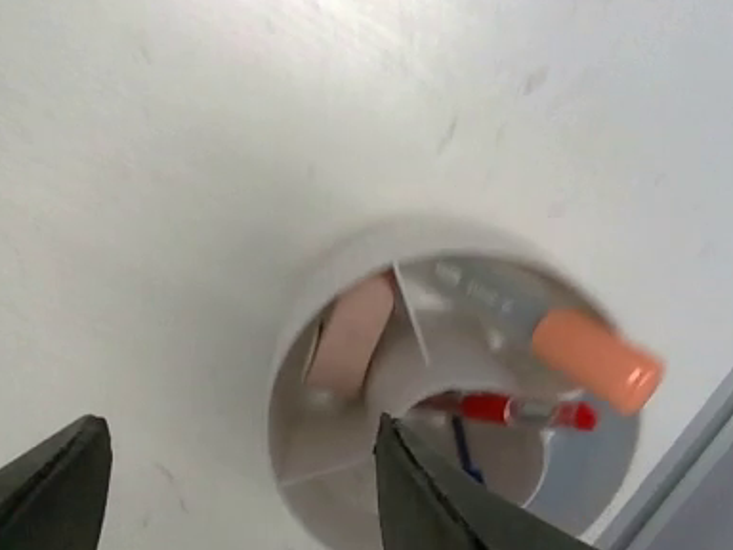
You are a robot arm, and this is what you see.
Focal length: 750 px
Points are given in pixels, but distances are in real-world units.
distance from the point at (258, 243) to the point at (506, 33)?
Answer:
5.8 inches
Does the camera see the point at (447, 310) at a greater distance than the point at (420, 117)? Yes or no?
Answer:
No
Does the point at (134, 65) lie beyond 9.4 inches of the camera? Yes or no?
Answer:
Yes
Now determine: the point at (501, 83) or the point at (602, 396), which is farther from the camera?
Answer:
The point at (501, 83)
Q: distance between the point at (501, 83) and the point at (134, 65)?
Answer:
6.6 inches
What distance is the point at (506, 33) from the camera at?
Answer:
14.0 inches
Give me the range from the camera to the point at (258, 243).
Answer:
14.6 inches
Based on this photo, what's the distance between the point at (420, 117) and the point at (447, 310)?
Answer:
4.0 inches
